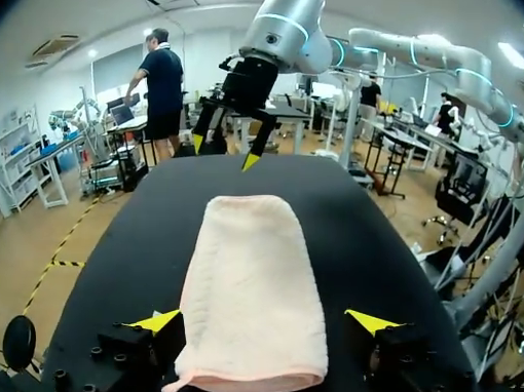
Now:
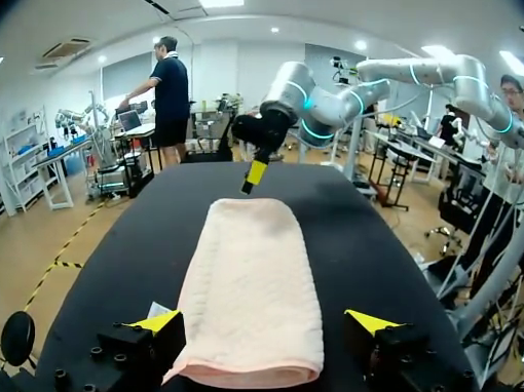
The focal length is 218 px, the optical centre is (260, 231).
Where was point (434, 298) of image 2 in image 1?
[432, 292]
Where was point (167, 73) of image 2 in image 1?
[159, 64]
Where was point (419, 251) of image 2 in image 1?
[416, 241]
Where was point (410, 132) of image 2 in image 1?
[406, 120]
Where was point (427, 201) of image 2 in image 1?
[424, 189]
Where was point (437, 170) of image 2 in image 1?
[433, 159]
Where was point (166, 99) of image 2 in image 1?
[159, 90]
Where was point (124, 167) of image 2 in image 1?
[118, 161]
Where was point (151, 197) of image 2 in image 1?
[146, 195]
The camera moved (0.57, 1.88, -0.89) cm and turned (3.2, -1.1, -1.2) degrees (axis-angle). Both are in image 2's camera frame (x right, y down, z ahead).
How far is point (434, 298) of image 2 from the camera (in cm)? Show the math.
Same point in image 1: (432, 292)
Lens distortion: too large to triangulate
Depth: about 29.8 cm
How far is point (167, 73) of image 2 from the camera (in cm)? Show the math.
Same point in image 1: (159, 64)
Lens distortion: too large to triangulate
Depth: about 125.0 cm
